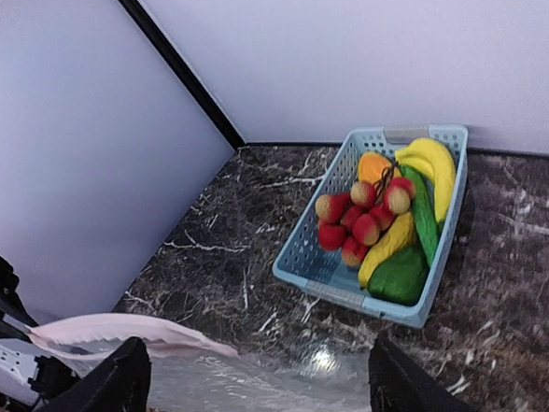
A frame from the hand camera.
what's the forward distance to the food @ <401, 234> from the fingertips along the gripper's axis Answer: ~27.0cm
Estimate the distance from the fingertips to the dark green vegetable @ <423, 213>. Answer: ~36.0cm
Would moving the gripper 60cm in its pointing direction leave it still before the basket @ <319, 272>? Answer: no
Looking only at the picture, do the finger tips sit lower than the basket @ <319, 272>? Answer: yes
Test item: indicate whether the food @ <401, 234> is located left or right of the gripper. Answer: right
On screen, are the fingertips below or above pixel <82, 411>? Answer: above
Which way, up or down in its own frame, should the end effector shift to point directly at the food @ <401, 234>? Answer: down
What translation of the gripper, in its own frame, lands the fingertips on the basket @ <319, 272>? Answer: 9.3cm to the right / 22.4cm down / 31.8cm forward
